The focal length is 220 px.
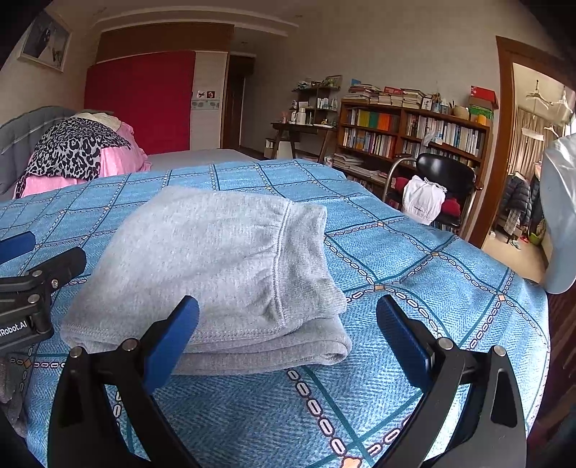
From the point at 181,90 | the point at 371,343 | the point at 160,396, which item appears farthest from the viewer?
the point at 181,90

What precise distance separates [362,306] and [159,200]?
0.861ft

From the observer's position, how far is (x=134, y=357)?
5.5 cm

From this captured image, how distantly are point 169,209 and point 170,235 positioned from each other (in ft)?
0.137

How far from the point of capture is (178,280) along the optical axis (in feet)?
0.553

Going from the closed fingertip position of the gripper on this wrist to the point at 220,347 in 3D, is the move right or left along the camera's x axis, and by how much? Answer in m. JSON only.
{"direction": "left", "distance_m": 0.044}

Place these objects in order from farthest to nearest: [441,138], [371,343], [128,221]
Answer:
[441,138] > [128,221] > [371,343]

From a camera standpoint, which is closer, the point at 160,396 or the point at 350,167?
the point at 160,396

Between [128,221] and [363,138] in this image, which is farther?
[363,138]

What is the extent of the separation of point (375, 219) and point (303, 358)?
12.55 inches

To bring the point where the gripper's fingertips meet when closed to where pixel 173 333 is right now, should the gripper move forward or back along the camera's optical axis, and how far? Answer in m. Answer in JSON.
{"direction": "back", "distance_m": 0.051}

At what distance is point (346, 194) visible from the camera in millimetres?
497

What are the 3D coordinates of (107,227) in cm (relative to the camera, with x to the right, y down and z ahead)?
(-31.8, -1.3, 30.1)

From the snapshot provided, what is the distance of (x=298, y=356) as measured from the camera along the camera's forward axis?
0.429ft

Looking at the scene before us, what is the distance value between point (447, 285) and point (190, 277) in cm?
26.8

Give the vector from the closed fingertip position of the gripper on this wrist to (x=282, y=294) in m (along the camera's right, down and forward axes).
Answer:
(-0.004, 0.008, 0.033)

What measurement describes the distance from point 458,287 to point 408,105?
6.398 ft

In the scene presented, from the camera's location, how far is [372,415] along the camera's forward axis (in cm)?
9.3

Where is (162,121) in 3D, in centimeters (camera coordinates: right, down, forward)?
(-181.8, -167.2, 257.0)

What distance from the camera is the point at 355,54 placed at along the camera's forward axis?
1.939 m

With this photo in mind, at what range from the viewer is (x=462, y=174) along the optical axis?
1024 millimetres

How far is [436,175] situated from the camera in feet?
3.722

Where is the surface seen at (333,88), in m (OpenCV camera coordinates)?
(0.625, -1.917, 2.391)

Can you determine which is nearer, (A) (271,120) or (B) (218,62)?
(B) (218,62)

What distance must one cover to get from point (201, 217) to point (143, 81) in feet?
11.613

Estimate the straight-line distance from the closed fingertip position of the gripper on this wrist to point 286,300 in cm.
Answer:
2.9

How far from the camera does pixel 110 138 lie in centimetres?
83.3
